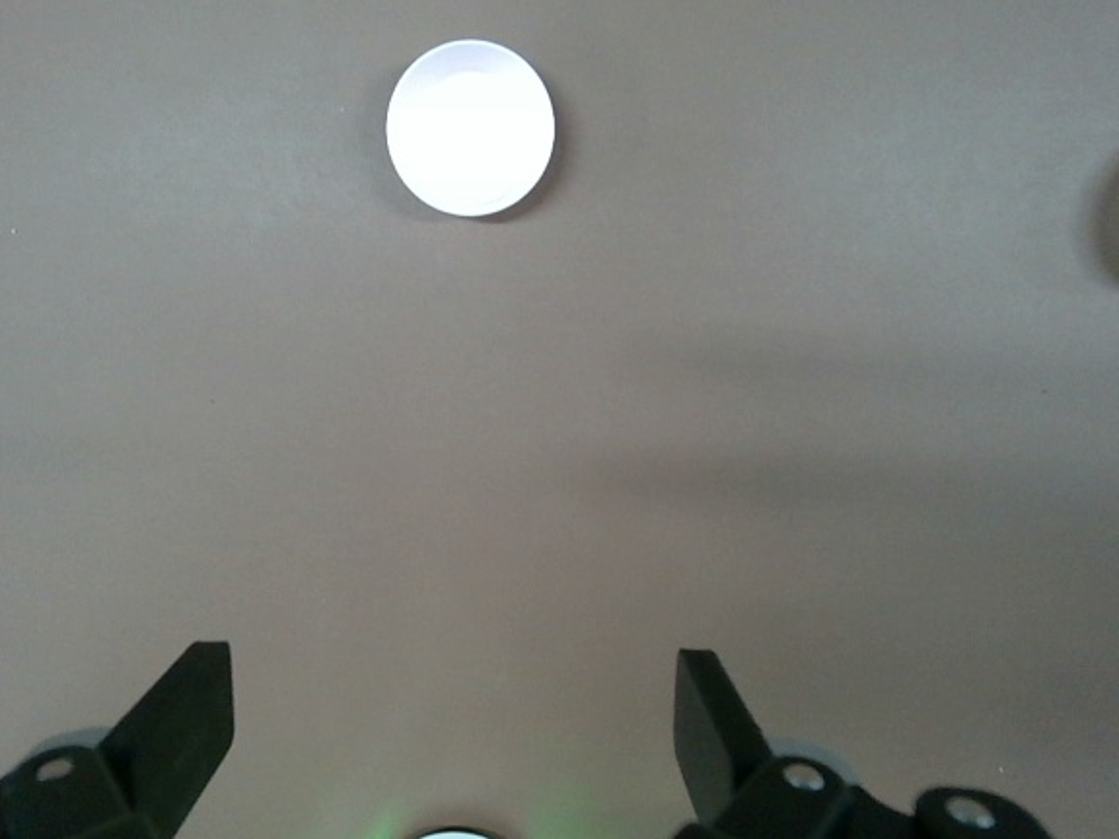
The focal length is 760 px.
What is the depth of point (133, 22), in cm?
56.8
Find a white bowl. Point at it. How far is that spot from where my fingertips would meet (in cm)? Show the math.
Where the fingertips would meet: at (455, 692), depth ~ 16.4 cm
White bowl: at (471, 127), depth ~ 56.3 cm
Ahead = object depth - fingertip depth = 56.3 - 16.4 = 39.9 cm
Right of the fingertips ~ -1.2 cm
Down from the fingertips ~ -27.2 cm
Distance = sqrt(ahead**2 + right**2 + down**2) = sqrt(39.9**2 + (-1.2)**2 + (-27.2)**2) = 48.3 cm
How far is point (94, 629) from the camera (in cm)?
66.2
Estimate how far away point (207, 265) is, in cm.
60.0
